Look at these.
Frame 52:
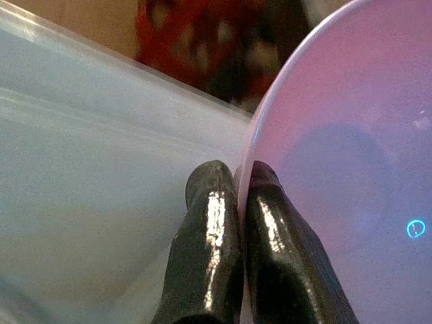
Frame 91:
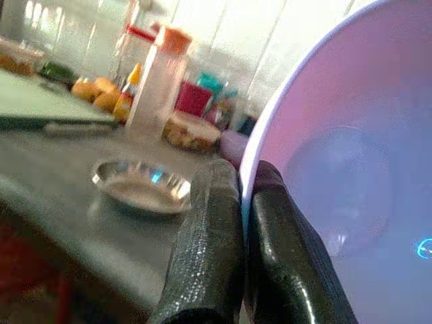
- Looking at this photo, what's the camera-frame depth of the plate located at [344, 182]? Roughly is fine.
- 131 mm
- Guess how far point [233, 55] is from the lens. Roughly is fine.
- 966 mm
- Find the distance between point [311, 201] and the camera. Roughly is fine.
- 129 mm
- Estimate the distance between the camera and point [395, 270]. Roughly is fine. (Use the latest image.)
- 137 mm
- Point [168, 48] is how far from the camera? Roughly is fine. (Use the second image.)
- 588 mm
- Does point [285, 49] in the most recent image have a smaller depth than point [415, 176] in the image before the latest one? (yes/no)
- no
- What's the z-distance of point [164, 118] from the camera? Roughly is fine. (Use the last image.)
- 665 mm
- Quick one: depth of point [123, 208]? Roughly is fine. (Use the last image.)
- 344 mm
